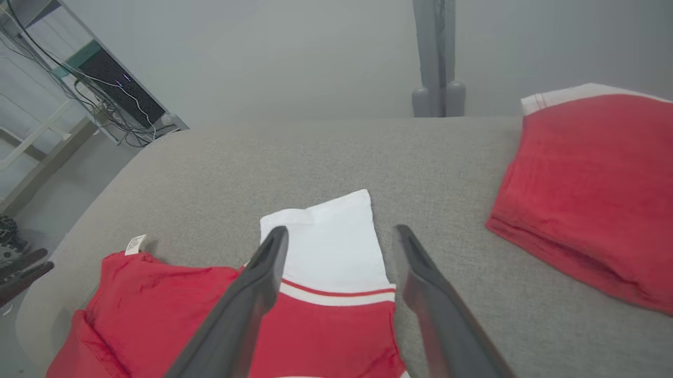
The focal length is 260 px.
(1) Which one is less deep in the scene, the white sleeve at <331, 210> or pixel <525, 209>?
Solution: The nearer one is pixel <525, 209>.
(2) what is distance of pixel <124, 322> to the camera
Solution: Roughly 28.0 centimetres from the viewpoint.
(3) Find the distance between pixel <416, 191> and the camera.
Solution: 26.5 centimetres from the camera.
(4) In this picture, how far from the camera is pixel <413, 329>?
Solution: Looks like 19.0 centimetres.
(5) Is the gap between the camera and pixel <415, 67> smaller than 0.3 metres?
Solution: No.
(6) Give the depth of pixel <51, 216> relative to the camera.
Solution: That's 141.6 centimetres.
